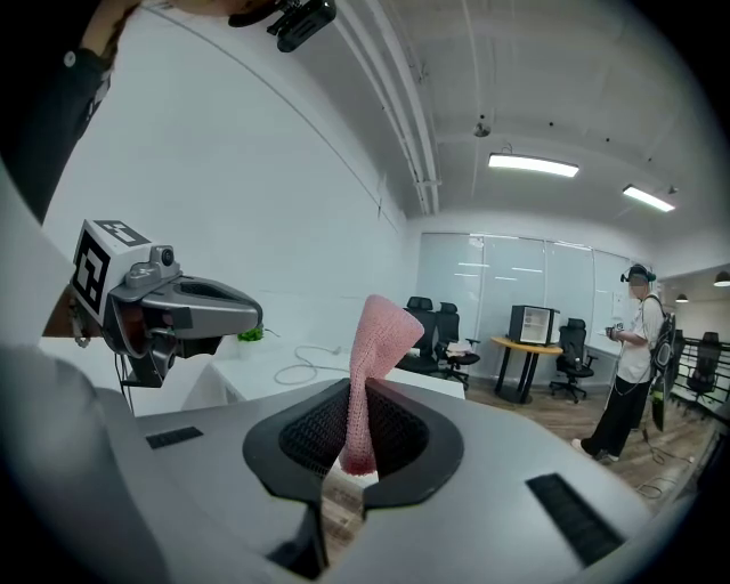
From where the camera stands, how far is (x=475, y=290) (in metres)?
2.63

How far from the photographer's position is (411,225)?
3073mm

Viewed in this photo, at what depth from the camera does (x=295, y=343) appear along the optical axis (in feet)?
3.29

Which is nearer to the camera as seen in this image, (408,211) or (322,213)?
(322,213)

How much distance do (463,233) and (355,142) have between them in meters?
2.33

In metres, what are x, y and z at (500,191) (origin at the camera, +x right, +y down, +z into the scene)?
(2.508, -1.925, 2.391)

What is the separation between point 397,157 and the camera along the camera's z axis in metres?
2.25

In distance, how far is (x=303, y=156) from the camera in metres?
0.88

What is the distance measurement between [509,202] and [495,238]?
0.79m

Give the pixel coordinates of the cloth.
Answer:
(375,339)

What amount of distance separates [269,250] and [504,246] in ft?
10.98

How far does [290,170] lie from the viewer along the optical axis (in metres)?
0.82

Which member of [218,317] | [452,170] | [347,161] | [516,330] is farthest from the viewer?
[452,170]

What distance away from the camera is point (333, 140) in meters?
1.06

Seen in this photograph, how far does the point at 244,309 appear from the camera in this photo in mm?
143

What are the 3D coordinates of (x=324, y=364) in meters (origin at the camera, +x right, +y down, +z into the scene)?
(-0.185, 0.328, 0.791)

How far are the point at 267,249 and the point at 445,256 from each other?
2.86 m

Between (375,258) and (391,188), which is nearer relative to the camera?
(375,258)
